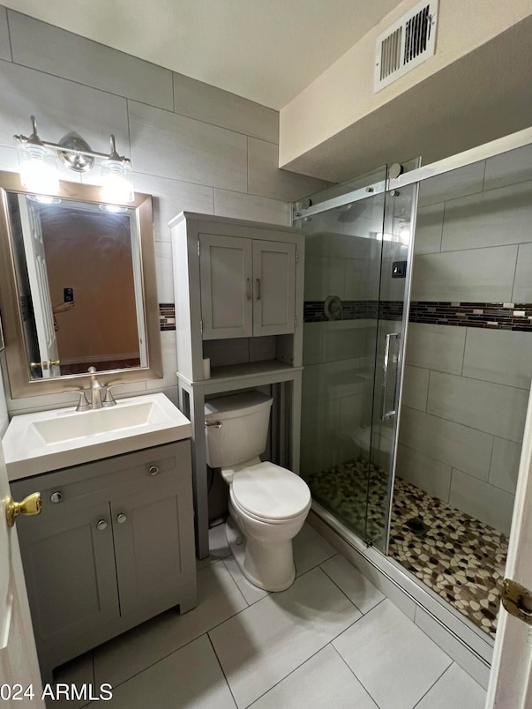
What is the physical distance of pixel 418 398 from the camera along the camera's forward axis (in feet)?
7.31

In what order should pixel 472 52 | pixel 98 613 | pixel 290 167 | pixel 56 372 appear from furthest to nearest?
1. pixel 290 167
2. pixel 56 372
3. pixel 98 613
4. pixel 472 52

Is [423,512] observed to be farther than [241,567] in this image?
Yes

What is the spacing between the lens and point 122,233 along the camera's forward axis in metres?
1.52

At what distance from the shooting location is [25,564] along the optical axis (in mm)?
1068

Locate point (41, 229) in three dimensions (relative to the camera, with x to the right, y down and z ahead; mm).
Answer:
(-958, -532, 1362)

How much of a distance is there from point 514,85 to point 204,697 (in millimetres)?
2438

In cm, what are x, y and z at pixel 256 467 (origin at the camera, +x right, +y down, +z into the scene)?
(-5, 60, 171)

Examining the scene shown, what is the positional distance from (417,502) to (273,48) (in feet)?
8.57

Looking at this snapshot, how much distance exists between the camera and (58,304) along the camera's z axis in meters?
1.43

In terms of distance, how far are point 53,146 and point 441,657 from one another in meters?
2.57

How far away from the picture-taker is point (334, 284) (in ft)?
6.54

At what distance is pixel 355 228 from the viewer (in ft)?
5.88

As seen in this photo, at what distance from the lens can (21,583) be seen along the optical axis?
793 mm

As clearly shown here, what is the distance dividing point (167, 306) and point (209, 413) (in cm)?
60

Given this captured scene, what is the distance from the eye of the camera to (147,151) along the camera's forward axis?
1526mm

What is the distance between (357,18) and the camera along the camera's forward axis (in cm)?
120

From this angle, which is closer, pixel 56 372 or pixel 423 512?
pixel 56 372

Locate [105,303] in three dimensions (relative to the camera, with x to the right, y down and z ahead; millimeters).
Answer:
(-765, -243, 1528)

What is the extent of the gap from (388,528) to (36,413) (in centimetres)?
175

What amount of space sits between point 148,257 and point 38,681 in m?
1.52

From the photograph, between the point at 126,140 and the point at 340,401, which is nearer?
the point at 126,140

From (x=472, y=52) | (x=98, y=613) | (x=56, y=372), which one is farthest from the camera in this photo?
(x=56, y=372)
